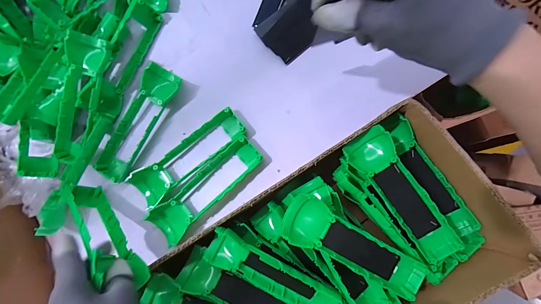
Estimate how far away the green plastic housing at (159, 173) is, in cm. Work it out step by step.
Opposite edges: (140, 192), (235, 115)
Real span: about 15.9 cm
Span in the image = sqrt((235 - 140)^2 + (192 - 115)^2) = 122 px
Focal length: about 260 px
Distance from the camera = focal length * real span / span in the image = 260 * 15.9 / 122 = 33.9 cm
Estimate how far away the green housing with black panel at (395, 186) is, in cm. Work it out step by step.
Opposite edges: (355, 138), (439, 263)
Real span: about 17.2 cm
Span in the image = sqrt((439 - 355)^2 + (263 - 138)^2) = 151 px
Distance from the camera = focal length * real span / span in the image = 260 * 17.2 / 151 = 29.6 cm
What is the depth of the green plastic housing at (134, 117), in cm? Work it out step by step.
Opposite edges: (167, 69), (104, 176)
Real span: about 16.5 cm
Span in the image = sqrt((167 - 104)^2 + (176 - 69)^2) = 124 px
Distance from the camera = focal length * real span / span in the image = 260 * 16.5 / 124 = 34.6 cm
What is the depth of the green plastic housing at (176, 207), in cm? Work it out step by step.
Opposite edges: (160, 230), (255, 147)
Real span: about 16.1 cm
Span in the image = sqrt((255 - 160)^2 + (230 - 147)^2) = 126 px
Distance from the camera = focal length * real span / span in the image = 260 * 16.1 / 126 = 33.2 cm
